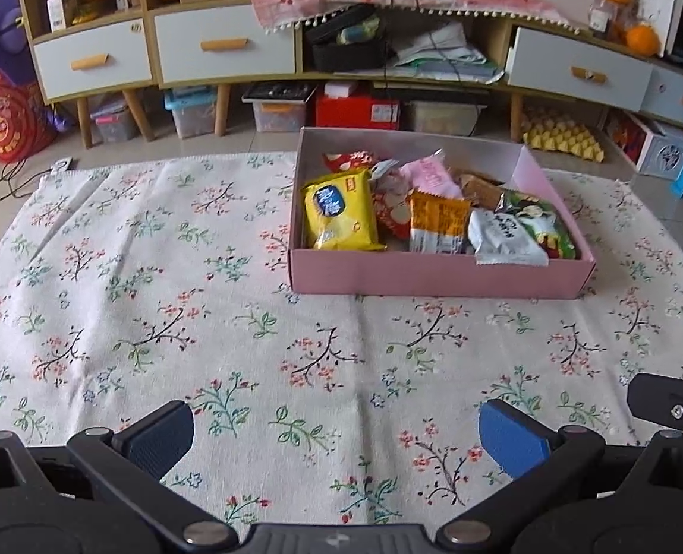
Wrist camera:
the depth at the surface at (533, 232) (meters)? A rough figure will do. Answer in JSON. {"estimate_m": 0.34}
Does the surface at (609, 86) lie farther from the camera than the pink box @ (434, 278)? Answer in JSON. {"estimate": true}
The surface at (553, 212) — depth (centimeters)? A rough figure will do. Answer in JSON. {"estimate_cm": 37}
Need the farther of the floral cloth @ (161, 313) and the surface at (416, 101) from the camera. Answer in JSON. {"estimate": "surface at (416, 101)"}
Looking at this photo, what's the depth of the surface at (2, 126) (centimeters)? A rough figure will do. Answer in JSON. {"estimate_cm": 107}
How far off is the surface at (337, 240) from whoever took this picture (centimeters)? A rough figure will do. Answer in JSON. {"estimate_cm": 32}
